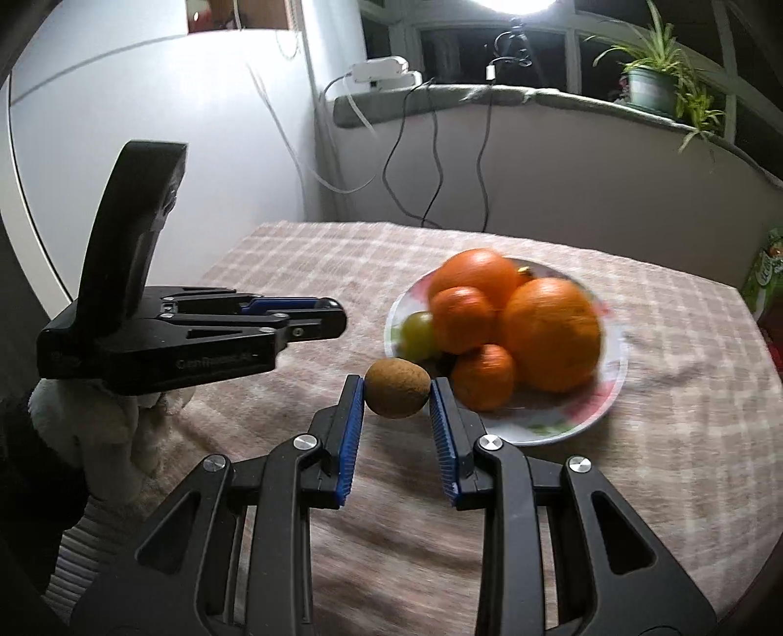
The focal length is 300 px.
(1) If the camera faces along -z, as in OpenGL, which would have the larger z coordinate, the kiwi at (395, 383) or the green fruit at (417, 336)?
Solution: The kiwi.
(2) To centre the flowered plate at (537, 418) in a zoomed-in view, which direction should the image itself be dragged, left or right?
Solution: Left.
